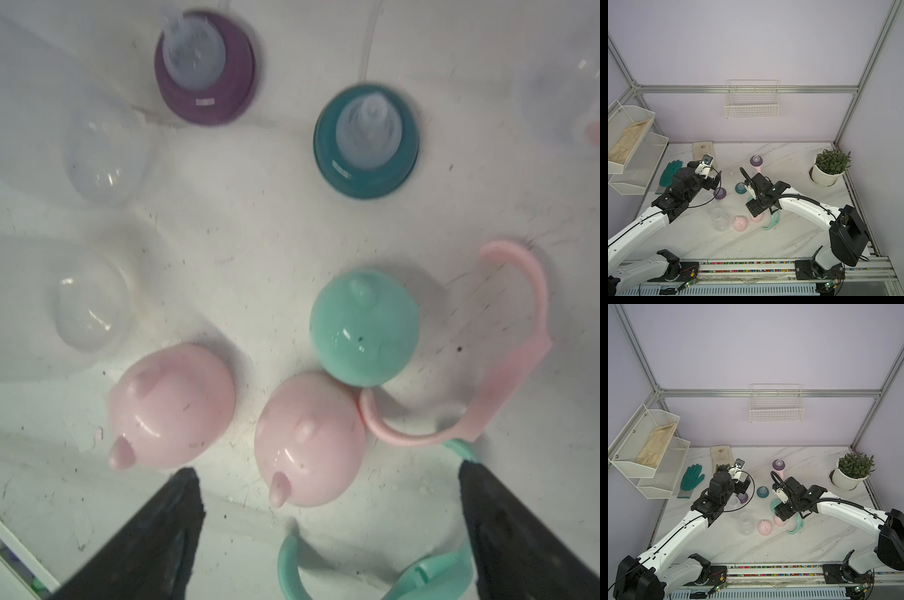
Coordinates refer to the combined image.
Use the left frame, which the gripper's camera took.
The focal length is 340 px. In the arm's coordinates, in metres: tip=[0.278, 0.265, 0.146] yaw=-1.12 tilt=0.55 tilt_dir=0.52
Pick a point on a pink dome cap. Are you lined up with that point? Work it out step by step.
Pink dome cap: pixel (310, 439)
Where the gripper would land: (336, 404)
Offset right in the picture ≈ -0.014 m
Offset up in the picture ≈ -0.014 m
Picture right, in the arm's axes = (cos(yaw), sin(yaw)) = (cos(-1.12), sin(-1.12)) = (0.436, -0.900)
Picture up, in the arm's axes = (-sin(yaw), cos(yaw)) = (0.900, 0.436)
Move = offset right × picture right + offset up × picture up = -0.014 × (0.436, -0.900) + (-0.014) × (0.900, 0.436) = (-0.019, 0.006) m
Target = tip + move = (0.278, 0.265) + (-0.019, 0.006) = (0.259, 0.271) m
Length of the move = √((-0.019)² + 0.006²) = 0.01992 m
Lined up (within 0.02 m)? 0.01992 < 0.02, so yes
